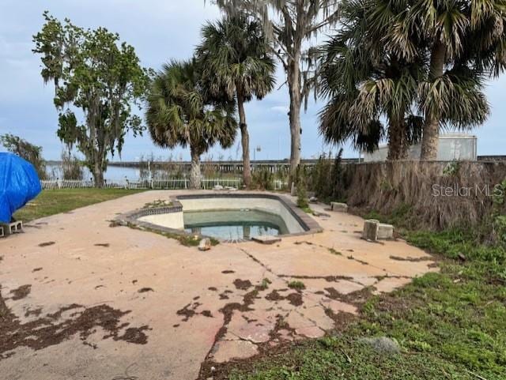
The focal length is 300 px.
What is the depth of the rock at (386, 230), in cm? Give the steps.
Opposite edges: (385, 223), (385, 239)
Real size ≈ 27.3 cm
Apparent size = 239 − 223 = 16 px
Distance from the camera = focal length × real size / apparent size = 300 × 27.3 / 16 = 511.9 cm
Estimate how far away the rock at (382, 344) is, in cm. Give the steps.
Opposite edges: (359, 341), (400, 347)
Real size ≈ 26.6 cm
Apparent size = √((400 − 359)² + (347 − 341)²) = 41 px
Distance from the camera = focal length × real size / apparent size = 300 × 26.6 / 41 = 194.6 cm
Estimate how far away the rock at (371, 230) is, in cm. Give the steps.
Opposite edges: (371, 219), (371, 241)
Real size ≈ 37.4 cm
Apparent size = 241 − 219 = 22 px
Distance from the camera = focal length × real size / apparent size = 300 × 37.4 / 22 = 510.0 cm
